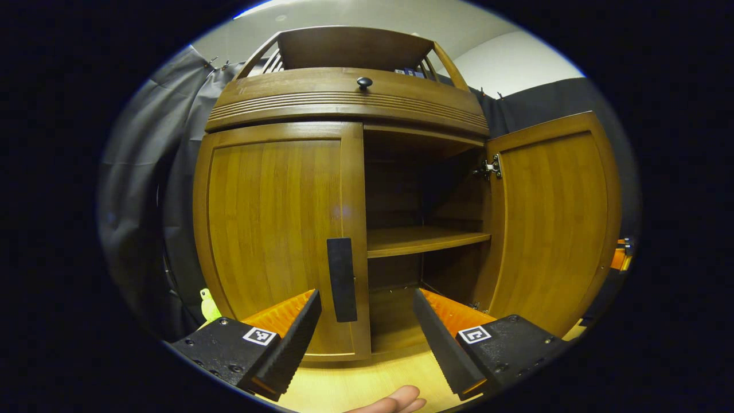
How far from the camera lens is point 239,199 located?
197 millimetres

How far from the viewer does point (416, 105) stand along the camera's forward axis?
249 mm

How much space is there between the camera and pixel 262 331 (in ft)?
0.21

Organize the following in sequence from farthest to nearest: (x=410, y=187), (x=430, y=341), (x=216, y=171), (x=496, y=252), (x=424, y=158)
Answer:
1. (x=410, y=187)
2. (x=424, y=158)
3. (x=496, y=252)
4. (x=216, y=171)
5. (x=430, y=341)

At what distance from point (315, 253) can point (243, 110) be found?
266mm

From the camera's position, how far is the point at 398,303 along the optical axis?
51.1cm

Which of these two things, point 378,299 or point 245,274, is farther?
point 378,299

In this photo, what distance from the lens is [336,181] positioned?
22.5 cm

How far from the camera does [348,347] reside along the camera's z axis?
0.23m

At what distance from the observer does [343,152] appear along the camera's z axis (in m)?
0.23

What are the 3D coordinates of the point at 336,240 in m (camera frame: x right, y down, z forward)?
(-0.032, 0.038, 0.192)

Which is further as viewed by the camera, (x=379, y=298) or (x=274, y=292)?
(x=379, y=298)

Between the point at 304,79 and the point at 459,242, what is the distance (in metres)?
0.42

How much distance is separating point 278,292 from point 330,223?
0.14 meters

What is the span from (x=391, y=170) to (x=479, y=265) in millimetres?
429

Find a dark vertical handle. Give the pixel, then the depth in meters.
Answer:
(342, 280), 0.193 meters

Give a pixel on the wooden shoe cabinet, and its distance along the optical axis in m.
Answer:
[344, 97], 0.227 m

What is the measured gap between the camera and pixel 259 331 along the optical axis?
62 mm

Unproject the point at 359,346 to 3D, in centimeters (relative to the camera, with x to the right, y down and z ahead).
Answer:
(-1.1, 26.4, 23.0)

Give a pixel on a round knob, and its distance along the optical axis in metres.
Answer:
[364,82], 0.220 metres

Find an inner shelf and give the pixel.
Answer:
(425, 240)
